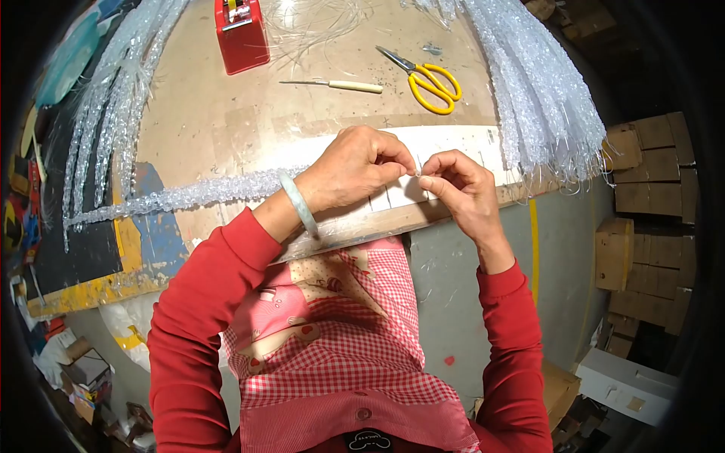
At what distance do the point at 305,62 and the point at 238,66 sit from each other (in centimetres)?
10.2

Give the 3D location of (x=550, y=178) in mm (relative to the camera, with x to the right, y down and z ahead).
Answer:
(448, -121, 392)

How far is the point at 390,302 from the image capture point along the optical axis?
43.3 cm

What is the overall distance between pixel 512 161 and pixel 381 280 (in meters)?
0.362

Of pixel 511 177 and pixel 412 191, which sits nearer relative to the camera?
pixel 412 191

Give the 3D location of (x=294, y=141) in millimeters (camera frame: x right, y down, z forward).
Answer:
(-84, -118, 284)

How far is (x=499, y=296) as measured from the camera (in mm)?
263

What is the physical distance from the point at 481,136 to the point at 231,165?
1.333ft

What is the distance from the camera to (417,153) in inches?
12.86

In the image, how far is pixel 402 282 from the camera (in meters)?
0.514

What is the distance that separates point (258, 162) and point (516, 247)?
1404mm

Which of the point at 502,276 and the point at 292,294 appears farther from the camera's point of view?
the point at 292,294

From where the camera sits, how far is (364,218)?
1.007 ft

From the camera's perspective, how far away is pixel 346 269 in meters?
0.479

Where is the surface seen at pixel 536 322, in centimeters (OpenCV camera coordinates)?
(25.8, 13.3, 24.4)

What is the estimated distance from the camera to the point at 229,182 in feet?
0.781

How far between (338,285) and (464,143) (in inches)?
13.77

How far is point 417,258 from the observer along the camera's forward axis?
3.485 ft

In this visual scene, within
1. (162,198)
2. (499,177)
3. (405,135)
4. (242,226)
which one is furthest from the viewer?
(499,177)

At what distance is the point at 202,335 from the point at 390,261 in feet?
1.430

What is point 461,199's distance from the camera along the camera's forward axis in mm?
237

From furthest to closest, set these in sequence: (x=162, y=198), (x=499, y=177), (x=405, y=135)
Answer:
(x=499, y=177) → (x=405, y=135) → (x=162, y=198)

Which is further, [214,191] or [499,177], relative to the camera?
[499,177]
